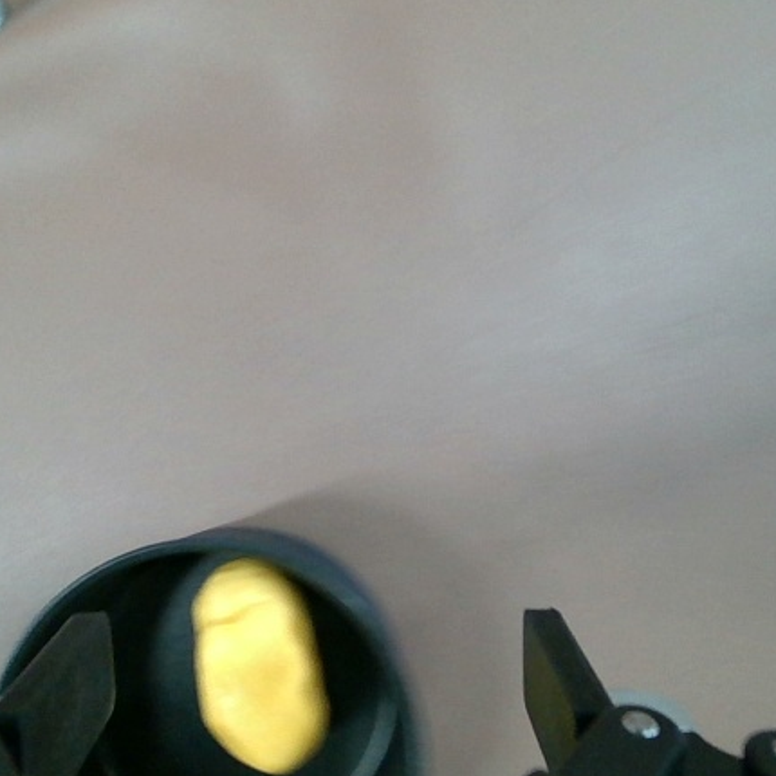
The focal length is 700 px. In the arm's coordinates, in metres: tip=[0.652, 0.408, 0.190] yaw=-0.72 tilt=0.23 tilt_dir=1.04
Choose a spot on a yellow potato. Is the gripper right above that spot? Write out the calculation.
Yellow potato: at (264, 708)
Going straight down, the gripper lands at: (356, 528)
Error right in the picture ≈ -0.037 m
Error up in the picture ≈ -0.068 m
Picture right, in the arm's axes = (cos(yaw), sin(yaw)) = (cos(-0.72), sin(-0.72)) = (0.752, -0.659)
Picture up, in the arm's axes = (-sin(yaw), cos(yaw)) = (0.659, 0.752)
Move = error right × picture right + error up × picture up = -0.037 × (0.752, -0.659) + (-0.068) × (0.659, 0.752) = (-0.073, -0.027) m
Goal = tip + move = (0.652, 0.408) + (-0.073, -0.027) = (0.579, 0.381) m
Length of the move = √((-0.073)² + (-0.027)²) = 0.078 m
Lined up (within 0.02 m)? 0.078 ≥ 0.02, so no
